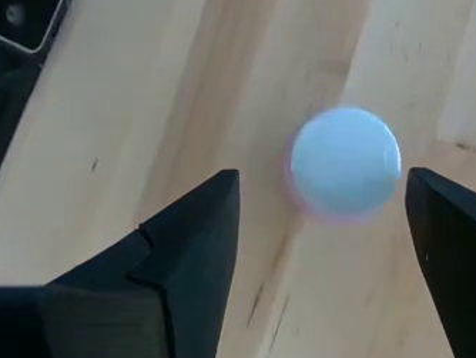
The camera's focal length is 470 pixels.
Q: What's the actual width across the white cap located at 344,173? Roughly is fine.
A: 3 centimetres
